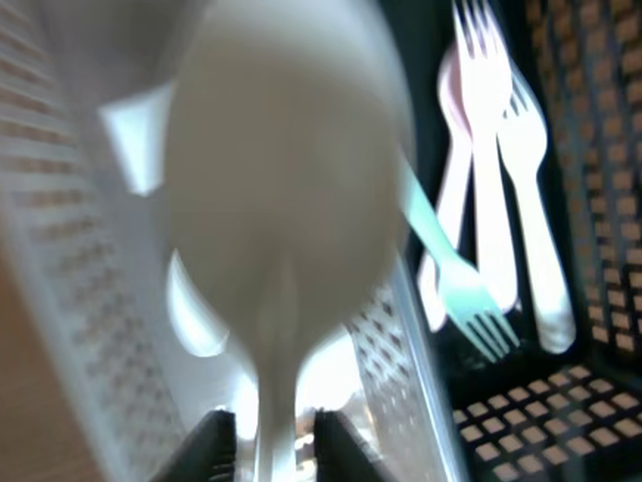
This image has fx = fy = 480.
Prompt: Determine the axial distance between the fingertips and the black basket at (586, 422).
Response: 0.099 m

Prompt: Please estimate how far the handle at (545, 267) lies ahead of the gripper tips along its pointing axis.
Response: 0.163 m

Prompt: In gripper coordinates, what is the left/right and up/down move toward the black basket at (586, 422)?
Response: Right: 0.152 m / down: 0.093 m

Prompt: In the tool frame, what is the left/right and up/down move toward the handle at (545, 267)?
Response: Right: 0.152 m / down: 0.043 m

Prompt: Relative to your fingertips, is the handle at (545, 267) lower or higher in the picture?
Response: Higher

